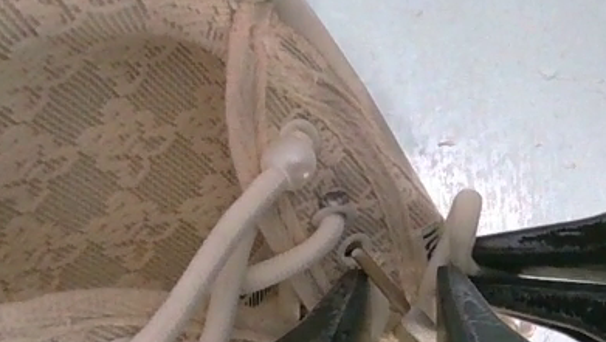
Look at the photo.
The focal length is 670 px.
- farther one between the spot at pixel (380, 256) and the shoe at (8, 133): The spot at pixel (380, 256)
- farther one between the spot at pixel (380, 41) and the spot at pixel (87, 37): The spot at pixel (380, 41)
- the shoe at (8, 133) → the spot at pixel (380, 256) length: 7.4 centimeters
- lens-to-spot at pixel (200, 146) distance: 13.0 centimeters
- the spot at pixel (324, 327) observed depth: 11.2 centimeters
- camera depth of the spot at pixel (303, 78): 12.3 centimeters
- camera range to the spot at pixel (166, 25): 11.0 centimeters
